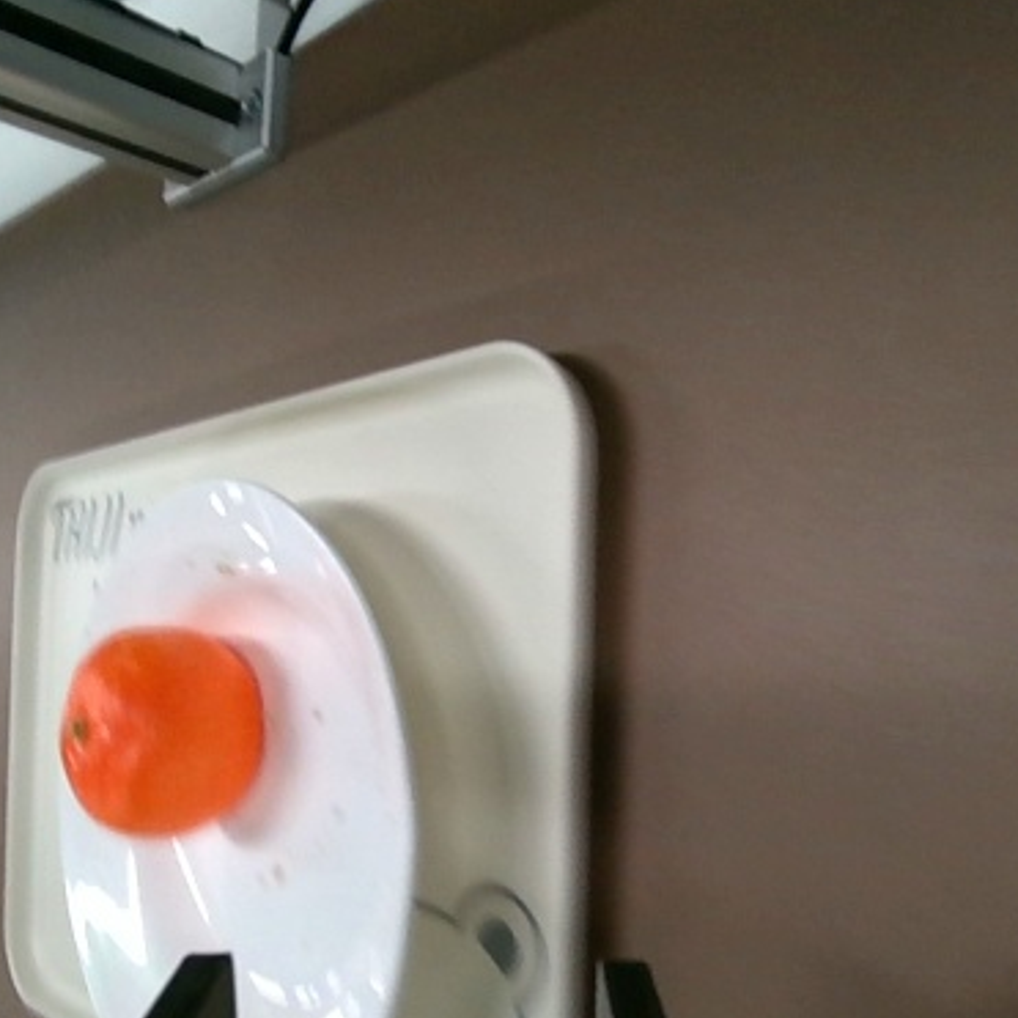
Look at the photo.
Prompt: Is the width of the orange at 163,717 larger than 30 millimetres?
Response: Yes

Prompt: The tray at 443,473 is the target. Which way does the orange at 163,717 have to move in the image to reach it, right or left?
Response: Right

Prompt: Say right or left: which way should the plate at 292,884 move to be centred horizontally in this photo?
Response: Right

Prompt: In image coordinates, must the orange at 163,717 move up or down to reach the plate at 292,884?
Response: Down

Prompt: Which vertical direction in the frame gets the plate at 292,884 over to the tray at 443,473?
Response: Up

